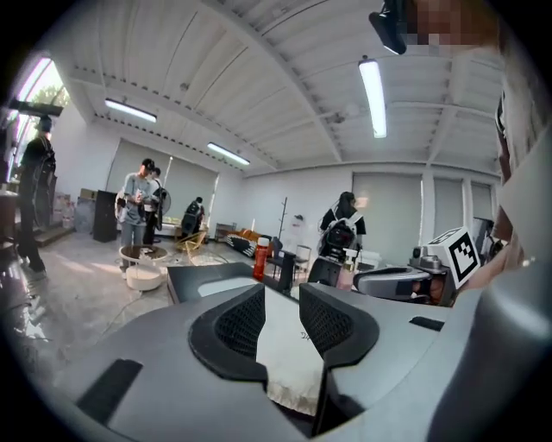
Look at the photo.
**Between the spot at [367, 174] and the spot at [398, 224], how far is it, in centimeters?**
136.2 cm

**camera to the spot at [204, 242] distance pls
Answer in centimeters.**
387.8 cm

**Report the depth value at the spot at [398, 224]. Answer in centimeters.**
219.6 cm

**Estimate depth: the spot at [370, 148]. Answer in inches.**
90.8 in

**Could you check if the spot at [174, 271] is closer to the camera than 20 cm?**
no

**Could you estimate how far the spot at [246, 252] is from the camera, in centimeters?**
349.0 cm

